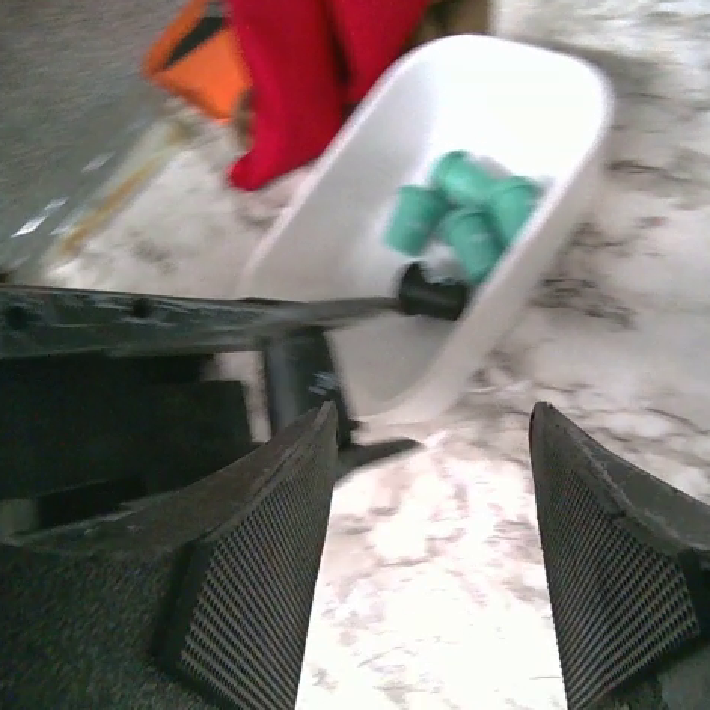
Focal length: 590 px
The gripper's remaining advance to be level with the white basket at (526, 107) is 301 millimeters.
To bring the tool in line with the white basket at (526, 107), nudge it right.
